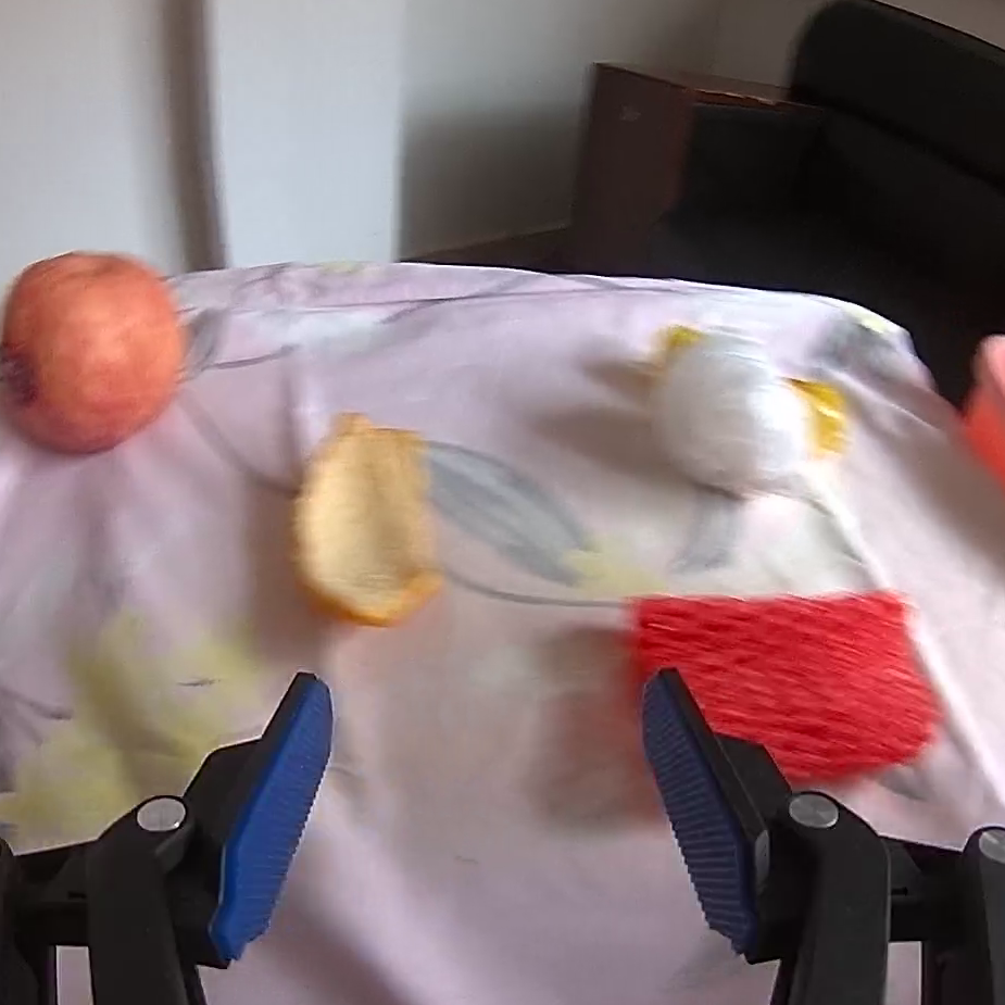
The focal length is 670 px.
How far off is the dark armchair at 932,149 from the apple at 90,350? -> approximately 130.4 centimeters
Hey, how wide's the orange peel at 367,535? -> approximately 4.7 centimeters
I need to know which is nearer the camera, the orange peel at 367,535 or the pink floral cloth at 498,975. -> the pink floral cloth
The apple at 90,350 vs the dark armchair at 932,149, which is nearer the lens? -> the apple
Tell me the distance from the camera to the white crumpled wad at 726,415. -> approximately 22.8 centimeters
